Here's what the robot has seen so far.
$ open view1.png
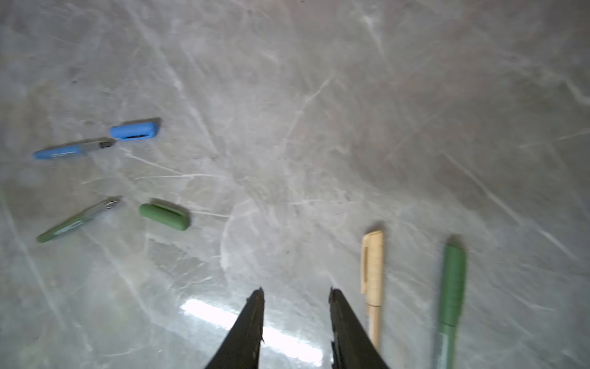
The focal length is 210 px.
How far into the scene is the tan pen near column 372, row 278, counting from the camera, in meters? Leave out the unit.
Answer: 0.179
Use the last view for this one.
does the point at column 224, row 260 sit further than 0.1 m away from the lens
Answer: yes
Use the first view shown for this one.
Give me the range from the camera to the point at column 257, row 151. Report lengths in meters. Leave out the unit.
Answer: 0.219
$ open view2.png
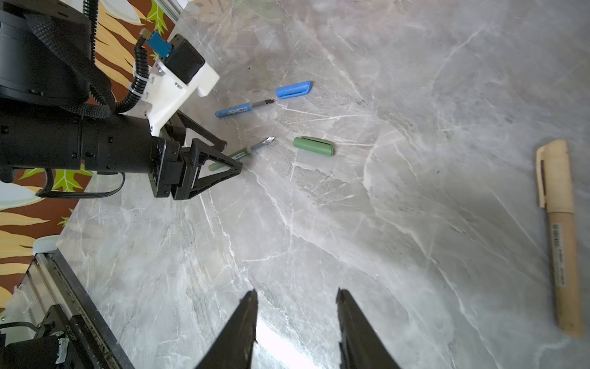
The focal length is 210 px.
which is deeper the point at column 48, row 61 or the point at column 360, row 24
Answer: point at column 360, row 24
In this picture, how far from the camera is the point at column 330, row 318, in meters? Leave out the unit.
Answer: 0.210
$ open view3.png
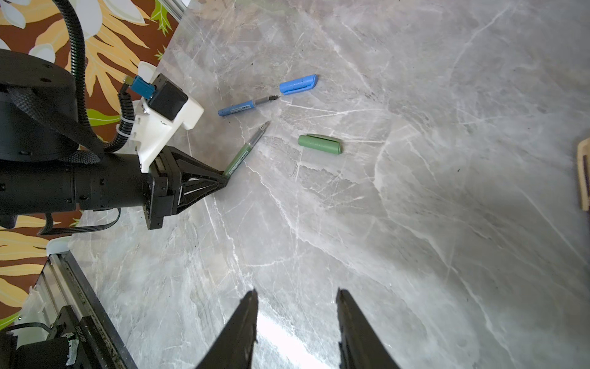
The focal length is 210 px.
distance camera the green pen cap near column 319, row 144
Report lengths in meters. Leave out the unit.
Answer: 0.252
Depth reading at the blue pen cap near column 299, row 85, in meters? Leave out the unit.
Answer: 0.297
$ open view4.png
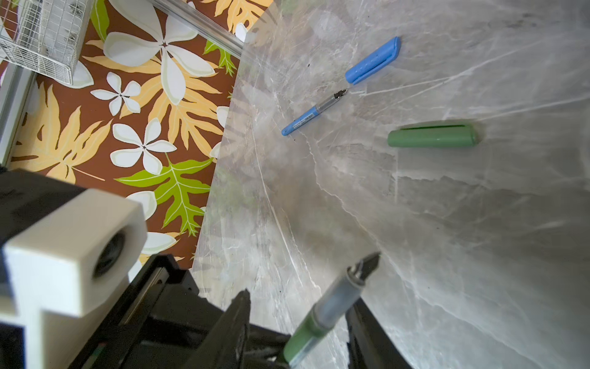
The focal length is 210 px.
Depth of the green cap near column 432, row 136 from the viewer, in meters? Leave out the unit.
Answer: 0.151
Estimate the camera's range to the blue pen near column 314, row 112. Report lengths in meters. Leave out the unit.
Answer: 0.270
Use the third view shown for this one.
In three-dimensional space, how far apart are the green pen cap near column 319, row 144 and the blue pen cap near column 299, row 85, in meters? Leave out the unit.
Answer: 0.101
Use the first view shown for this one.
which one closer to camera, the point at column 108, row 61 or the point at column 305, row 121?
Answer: point at column 305, row 121
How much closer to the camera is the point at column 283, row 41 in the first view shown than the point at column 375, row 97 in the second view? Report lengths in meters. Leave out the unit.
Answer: 0.041
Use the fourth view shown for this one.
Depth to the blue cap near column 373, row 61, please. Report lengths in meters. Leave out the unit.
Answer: 0.208
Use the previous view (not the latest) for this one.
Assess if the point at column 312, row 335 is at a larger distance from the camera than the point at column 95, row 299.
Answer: no
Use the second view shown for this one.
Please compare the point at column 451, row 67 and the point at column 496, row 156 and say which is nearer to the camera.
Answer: point at column 496, row 156
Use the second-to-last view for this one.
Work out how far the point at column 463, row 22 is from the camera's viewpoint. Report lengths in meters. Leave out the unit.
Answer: 0.226
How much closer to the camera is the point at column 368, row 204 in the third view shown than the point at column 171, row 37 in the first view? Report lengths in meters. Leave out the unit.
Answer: 0.037
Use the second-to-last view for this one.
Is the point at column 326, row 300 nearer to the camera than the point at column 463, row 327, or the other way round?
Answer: point at column 463, row 327
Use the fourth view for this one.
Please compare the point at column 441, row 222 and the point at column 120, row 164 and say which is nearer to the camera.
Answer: point at column 441, row 222
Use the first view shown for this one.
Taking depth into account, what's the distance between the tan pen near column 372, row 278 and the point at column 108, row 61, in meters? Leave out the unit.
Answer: 0.392
